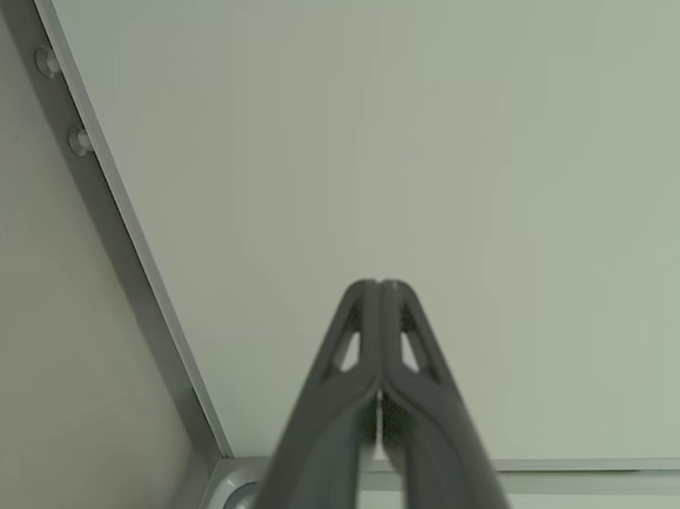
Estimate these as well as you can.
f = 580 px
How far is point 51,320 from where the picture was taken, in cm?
69.2
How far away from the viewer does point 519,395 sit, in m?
0.782
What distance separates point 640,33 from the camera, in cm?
52.2
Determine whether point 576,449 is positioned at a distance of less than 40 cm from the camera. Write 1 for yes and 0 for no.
0
